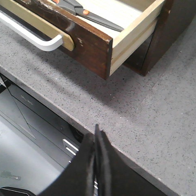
1. Need depth of the spot at (158, 125) from the camera. A rough figure will do. Tell me briefly.
Somewhere near 39 cm.
2. Give the depth of the grey speckled counter at (167, 115) relative to the camera. A rough figure will do. Tell me briefly.
Roughly 40 cm from the viewpoint.
3. which one is more distant the drawer at (97, 49) or the spot at (181, 56)
Answer in a sentence.
The spot at (181, 56) lies farther out.
4. Could you estimate how far the spot at (4, 69) is from the camera? A rough figure will do. Answer in a sentence.
I'd estimate 44 cm.
5. what is distance of the spot at (9, 48) to the camera
A rough figure will do. Answer in a sentence.
It's about 47 cm away.
6. What's the spatial distance between the grey speckled counter at (167, 115) and the spot at (9, 48)? A rough figure will do. Tell me briefly.
About 38 cm, straight-line.
7. Now find how far the spot at (109, 186) is from the drawer at (97, 49). A rough figure will do. Tell me briefly.
Estimated: 21 cm.
8. How far is the spot at (109, 186) from where the picture was taken? A rough figure will do. Tell me briefly.
Depth: 7 cm.
